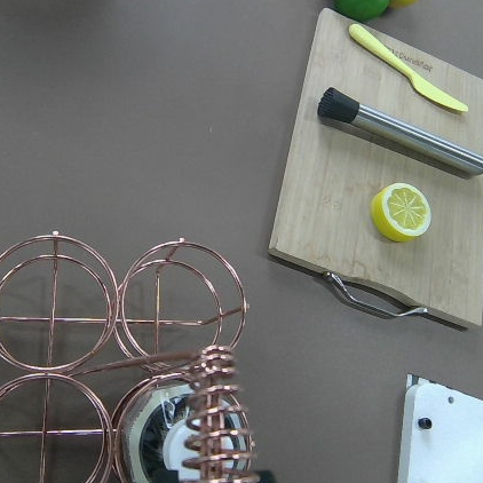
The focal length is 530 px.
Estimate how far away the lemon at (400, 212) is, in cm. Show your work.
Actual size ≈ 5.9 cm
Edges: (384, 188), (417, 236)
Apparent size = √((417 − 384)² + (236 − 188)²) = 58 px
Distance = focal length × actual size ÷ apparent size = 530 × 5.9 ÷ 58 = 53.9 cm
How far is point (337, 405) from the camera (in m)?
0.494
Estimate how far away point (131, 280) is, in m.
0.483
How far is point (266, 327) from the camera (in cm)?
50.2
